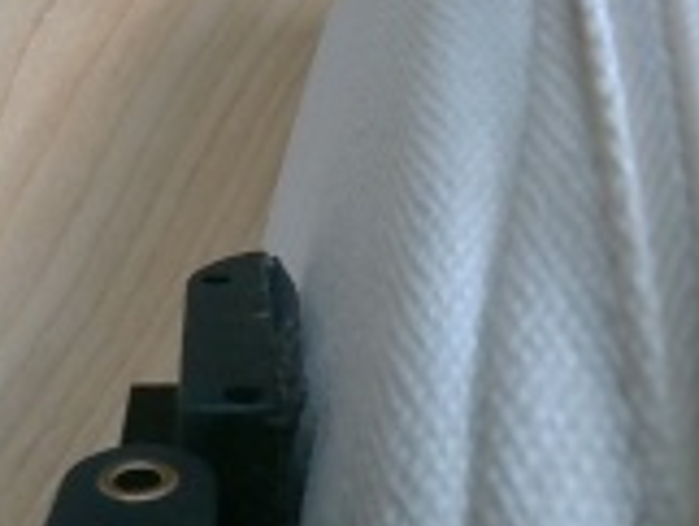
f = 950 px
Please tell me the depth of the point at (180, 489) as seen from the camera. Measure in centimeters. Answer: about 7.5 centimeters
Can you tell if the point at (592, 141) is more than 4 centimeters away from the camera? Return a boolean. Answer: true
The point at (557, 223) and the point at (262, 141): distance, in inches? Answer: about 5.3 inches
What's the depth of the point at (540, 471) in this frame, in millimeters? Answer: about 68 millimeters
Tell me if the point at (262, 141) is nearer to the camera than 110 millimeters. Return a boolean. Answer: false
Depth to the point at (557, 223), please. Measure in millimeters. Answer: about 78 millimeters
